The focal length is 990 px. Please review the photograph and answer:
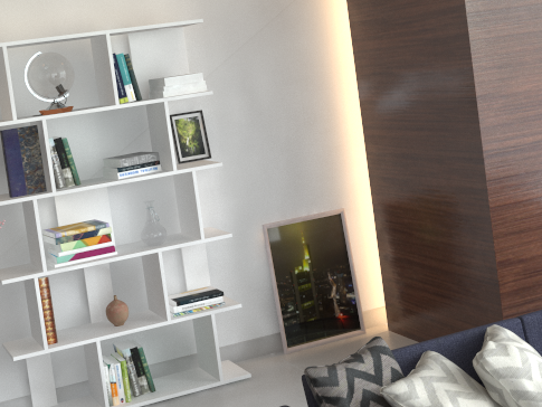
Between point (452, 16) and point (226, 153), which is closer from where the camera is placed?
point (452, 16)

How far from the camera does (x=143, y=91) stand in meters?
4.98

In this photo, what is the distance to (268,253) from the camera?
5.35 m

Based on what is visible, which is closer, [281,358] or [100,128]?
[100,128]

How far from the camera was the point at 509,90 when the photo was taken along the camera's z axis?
4529 millimetres

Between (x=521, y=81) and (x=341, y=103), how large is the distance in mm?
1201

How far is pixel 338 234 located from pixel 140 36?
1.56 metres

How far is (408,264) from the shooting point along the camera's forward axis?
527 centimetres

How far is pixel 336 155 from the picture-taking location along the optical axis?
551 cm

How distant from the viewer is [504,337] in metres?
3.24

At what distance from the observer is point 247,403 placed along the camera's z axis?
4.73 m

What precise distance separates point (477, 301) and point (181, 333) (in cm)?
152

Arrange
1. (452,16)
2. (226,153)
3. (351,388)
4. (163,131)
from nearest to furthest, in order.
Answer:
(351,388)
(452,16)
(163,131)
(226,153)

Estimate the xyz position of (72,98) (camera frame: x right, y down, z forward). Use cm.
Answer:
(-99, -52, 486)

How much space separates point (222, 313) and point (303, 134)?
1.06m

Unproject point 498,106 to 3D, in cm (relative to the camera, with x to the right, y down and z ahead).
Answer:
(103, -44, 452)

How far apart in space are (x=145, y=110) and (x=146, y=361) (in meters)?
1.29

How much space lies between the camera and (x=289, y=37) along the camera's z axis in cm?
533

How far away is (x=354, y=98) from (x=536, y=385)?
2.73 m

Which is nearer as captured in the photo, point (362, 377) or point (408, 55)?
point (362, 377)

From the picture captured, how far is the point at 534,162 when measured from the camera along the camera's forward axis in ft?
15.2

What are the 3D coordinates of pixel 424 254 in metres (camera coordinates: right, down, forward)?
(0.77, 0.25, 5.11)

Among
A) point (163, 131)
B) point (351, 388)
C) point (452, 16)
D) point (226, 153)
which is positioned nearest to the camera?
point (351, 388)
